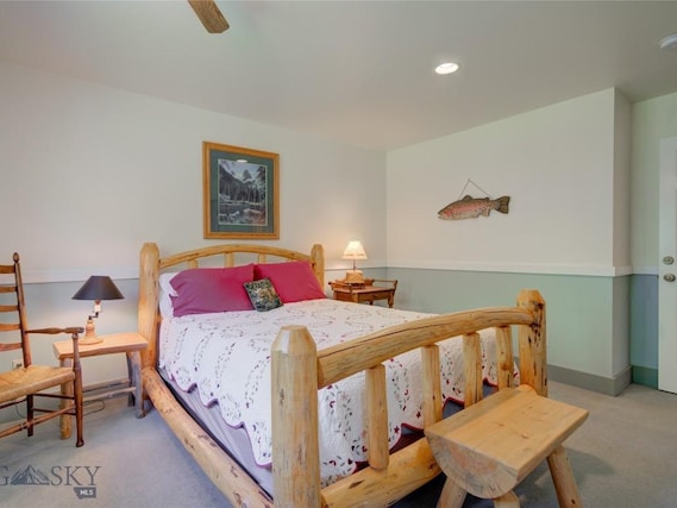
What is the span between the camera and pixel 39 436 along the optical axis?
7.31ft

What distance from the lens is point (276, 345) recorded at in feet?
3.24

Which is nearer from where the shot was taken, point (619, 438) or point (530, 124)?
point (619, 438)

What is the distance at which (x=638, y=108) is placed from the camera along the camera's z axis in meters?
3.13

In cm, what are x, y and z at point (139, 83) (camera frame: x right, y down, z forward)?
(-149, -128, 273)

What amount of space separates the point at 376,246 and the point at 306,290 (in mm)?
1643

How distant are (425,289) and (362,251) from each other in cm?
90

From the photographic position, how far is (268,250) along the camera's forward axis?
3.49m

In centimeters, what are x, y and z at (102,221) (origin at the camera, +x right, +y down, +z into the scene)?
(-179, -24, 275)

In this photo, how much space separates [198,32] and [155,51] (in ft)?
1.28

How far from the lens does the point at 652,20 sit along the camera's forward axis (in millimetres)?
2042

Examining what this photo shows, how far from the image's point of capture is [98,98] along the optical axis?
273cm

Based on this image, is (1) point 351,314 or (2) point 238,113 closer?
(1) point 351,314

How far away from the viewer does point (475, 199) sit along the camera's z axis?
3.78 m

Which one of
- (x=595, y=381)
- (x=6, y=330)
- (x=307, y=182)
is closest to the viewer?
(x=6, y=330)

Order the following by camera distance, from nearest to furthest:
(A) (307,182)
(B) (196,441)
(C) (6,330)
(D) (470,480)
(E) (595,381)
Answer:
(D) (470,480) < (B) (196,441) < (C) (6,330) < (E) (595,381) < (A) (307,182)

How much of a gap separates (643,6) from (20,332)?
4015 millimetres

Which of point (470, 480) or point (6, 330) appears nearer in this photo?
point (470, 480)

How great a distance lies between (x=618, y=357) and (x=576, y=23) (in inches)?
98.7

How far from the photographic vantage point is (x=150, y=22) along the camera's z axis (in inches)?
78.2

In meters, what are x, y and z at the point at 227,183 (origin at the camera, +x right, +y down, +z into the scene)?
(-1.02, -0.65, 3.37)

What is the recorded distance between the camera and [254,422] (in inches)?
54.6

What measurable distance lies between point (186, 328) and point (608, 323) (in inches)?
125
